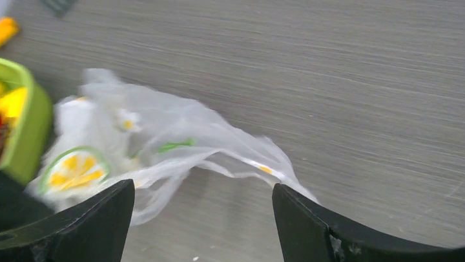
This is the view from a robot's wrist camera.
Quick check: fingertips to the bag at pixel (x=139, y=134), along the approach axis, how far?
14.1 cm
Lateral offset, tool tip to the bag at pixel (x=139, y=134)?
7.4 cm left
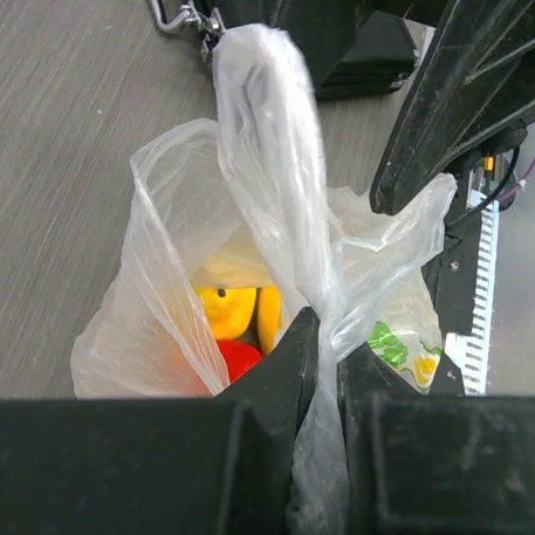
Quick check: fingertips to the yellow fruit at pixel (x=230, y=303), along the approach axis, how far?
14.5 cm
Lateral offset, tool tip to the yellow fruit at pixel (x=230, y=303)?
7.6 cm left
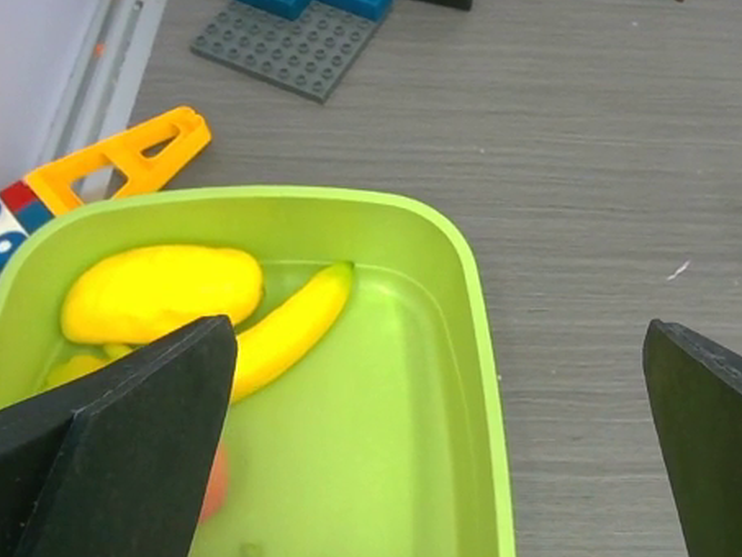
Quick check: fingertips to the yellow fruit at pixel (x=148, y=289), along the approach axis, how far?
17.3 cm
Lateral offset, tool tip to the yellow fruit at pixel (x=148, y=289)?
18.0 cm left
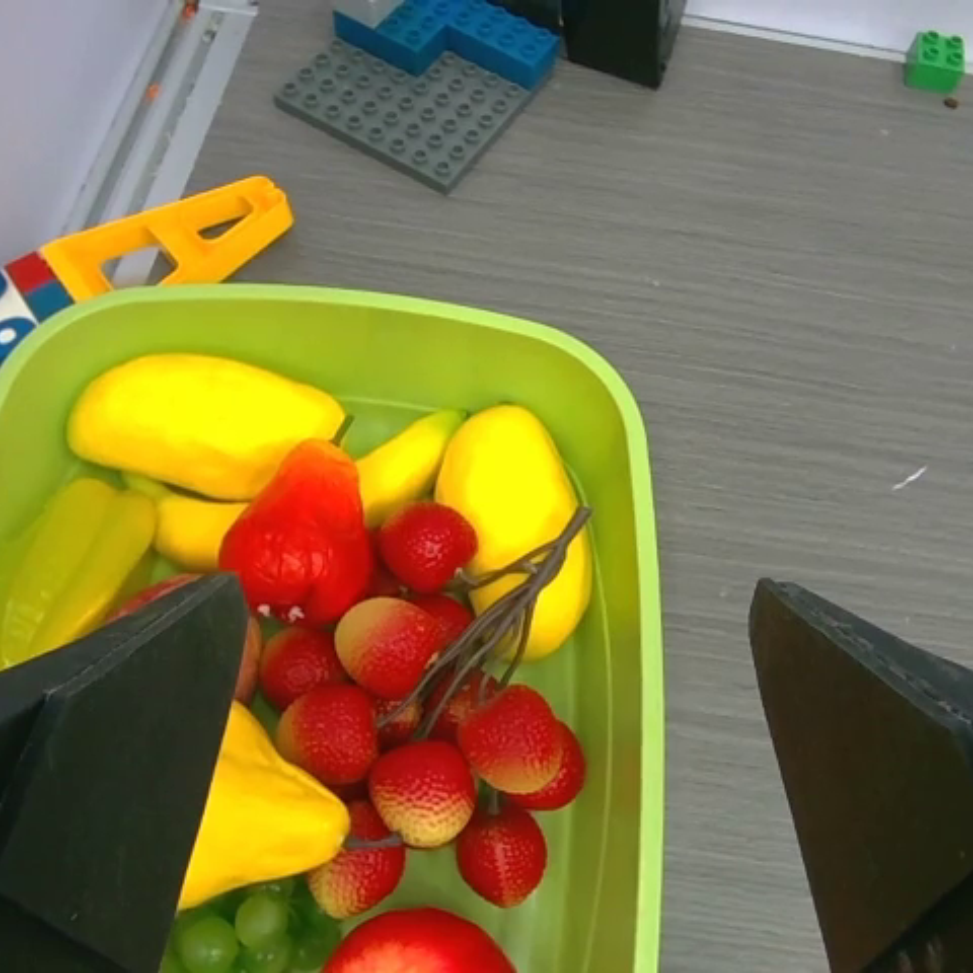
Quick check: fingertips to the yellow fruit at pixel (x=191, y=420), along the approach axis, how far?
18.9 cm
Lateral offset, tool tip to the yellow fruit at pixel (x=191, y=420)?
13.7 cm left
